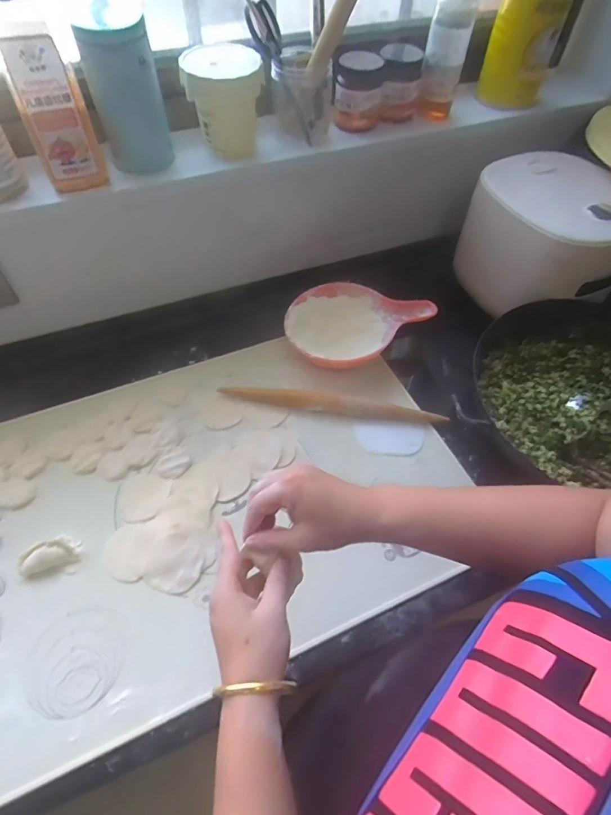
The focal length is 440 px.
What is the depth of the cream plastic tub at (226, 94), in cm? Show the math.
Edges: (223, 42), (223, 158)
Real size ≈ 15.7 cm
Size in the image = 158 − 42 = 116 px
Distance = focal length × real size / size in the image = 440 × 15.7 / 116 = 59.6 cm
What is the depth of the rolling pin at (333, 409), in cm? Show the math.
Edges: (222, 387), (448, 422)
Real size ≈ 33.6 cm
Size in the image = √((448 − 222)² + (422 − 387)²) = 229 px
Distance = focal length × real size / size in the image = 440 × 33.6 / 229 = 64.6 cm
